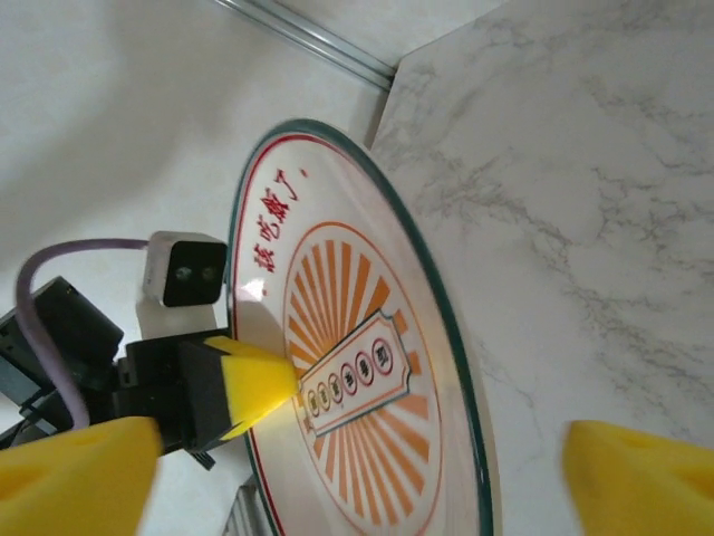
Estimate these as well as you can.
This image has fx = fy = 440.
| wrist-cam fingertip alignment to the round white plate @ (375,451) | 0.6cm to the right, 5.1cm down |
| depth of the round white plate | 15.6cm |
